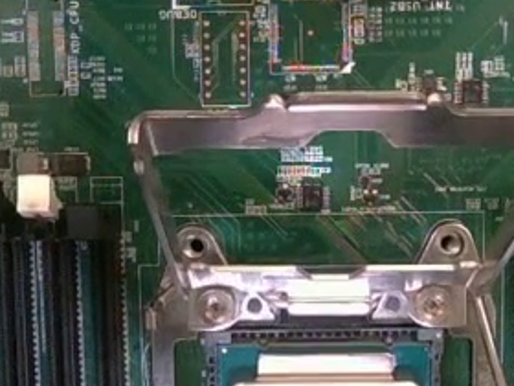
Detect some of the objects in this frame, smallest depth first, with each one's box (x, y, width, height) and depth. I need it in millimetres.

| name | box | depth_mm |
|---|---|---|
| silver screw | [415, 285, 35, 37] | 153 |
| silver screw | [196, 289, 39, 35] | 154 |

